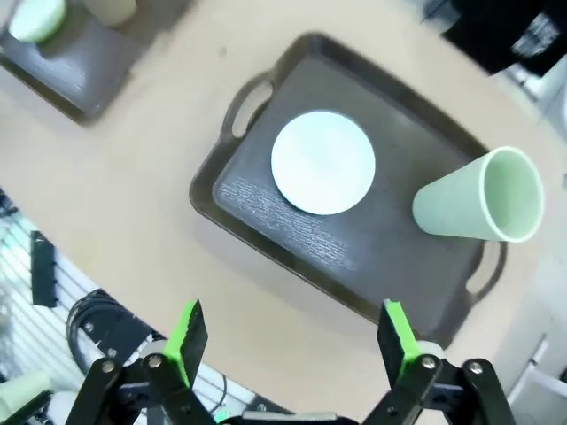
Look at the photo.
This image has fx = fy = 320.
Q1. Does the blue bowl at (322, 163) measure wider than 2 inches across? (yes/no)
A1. yes

